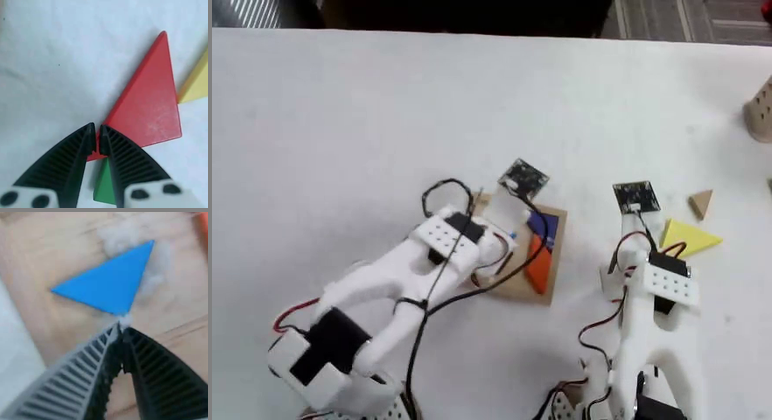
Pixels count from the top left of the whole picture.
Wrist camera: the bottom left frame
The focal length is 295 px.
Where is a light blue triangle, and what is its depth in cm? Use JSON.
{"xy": [109, 281], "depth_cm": 12.6}
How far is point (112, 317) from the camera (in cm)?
13.1
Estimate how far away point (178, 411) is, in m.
0.083
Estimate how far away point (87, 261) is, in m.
0.128
